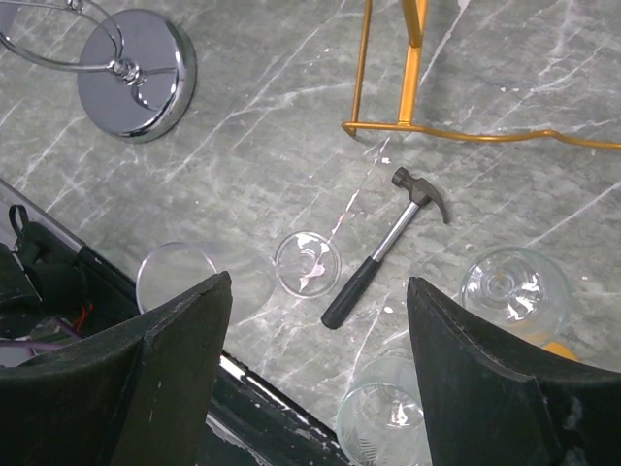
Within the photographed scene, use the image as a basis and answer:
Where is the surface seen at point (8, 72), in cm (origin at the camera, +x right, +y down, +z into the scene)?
(-38.8, -20.6, 55.6)

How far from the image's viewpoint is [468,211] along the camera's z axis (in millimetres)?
377

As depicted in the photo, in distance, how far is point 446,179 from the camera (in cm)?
38.3

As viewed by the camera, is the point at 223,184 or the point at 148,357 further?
the point at 223,184

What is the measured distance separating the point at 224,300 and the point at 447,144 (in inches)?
12.05

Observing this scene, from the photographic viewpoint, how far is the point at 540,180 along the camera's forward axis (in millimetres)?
358

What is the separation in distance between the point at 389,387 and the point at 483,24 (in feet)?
1.14

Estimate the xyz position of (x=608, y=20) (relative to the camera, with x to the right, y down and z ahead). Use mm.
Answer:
(255, -181, 341)

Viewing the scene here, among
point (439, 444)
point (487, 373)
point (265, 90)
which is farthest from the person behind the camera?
point (265, 90)

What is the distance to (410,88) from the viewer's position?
0.35 meters

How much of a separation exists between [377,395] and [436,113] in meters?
0.27

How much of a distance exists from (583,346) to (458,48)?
0.942 feet

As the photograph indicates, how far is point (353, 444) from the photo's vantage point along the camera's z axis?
0.40 meters

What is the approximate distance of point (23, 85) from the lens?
0.55m

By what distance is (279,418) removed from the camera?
0.43 metres

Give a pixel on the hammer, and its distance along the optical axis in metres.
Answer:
(383, 248), 0.391 metres

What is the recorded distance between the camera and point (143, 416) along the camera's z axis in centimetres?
8.3

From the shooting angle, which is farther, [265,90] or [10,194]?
[10,194]
